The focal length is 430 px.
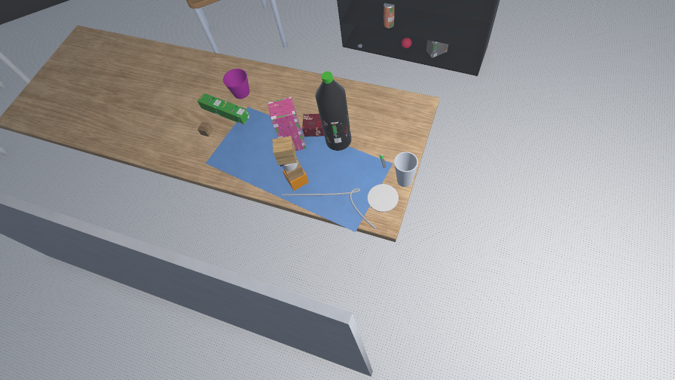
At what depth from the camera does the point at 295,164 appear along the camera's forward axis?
128.0 cm

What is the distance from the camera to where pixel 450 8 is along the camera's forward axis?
203.1 centimetres

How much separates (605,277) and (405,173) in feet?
3.570

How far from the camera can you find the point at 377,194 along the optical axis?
133.6cm

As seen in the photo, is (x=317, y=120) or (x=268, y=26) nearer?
(x=317, y=120)

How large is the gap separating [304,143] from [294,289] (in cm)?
71.9

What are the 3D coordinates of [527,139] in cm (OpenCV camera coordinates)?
(91.9, -24.2, 207.3)

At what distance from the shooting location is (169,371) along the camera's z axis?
5.730 ft

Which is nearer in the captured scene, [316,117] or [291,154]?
[291,154]

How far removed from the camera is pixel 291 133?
1.358 m

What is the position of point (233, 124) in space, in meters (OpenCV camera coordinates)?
(-0.373, -0.235, 1.532)

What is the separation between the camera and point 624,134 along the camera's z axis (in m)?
2.031

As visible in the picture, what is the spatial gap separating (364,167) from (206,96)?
2.099ft

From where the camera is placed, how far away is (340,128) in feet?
4.353

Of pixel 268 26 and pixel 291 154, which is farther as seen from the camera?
pixel 268 26

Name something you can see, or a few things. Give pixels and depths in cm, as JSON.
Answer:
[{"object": "cup", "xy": [236, 80], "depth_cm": 158.2}, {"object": "block", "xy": [284, 150], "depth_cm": 118.7}, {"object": "box", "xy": [224, 108], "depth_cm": 151.1}]

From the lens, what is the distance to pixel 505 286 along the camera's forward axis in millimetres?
1762

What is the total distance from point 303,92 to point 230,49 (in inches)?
48.63
